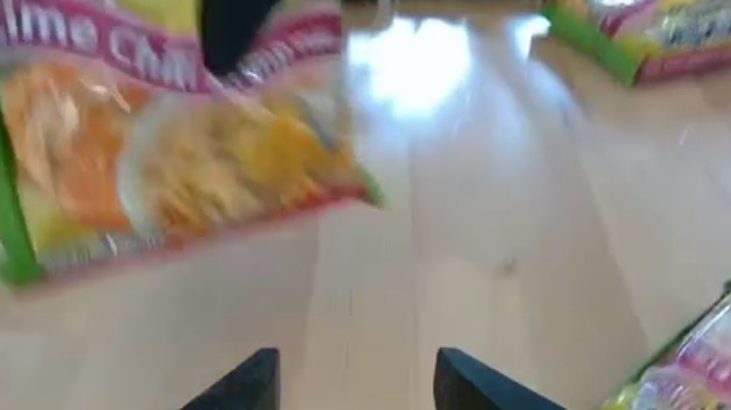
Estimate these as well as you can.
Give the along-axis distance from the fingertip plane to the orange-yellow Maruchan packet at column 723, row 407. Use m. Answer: 0.043 meters
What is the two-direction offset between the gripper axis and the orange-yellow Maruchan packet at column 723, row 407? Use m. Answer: 0.118 meters right, then 0.038 meters down
